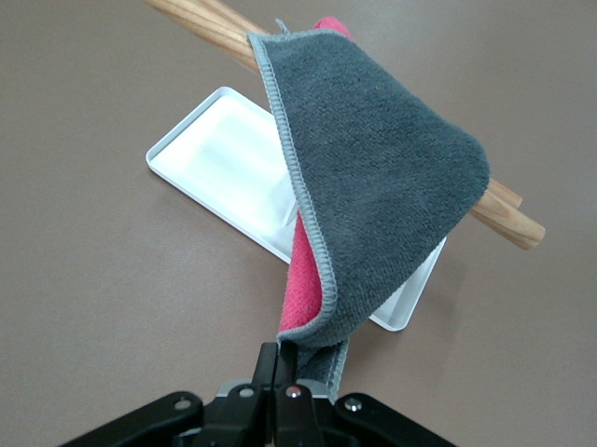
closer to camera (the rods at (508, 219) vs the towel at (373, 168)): the towel
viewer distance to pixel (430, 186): 14.9 centimetres
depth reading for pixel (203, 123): 30.6 centimetres
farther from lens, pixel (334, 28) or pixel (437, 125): pixel (334, 28)
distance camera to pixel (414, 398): 25.3 centimetres
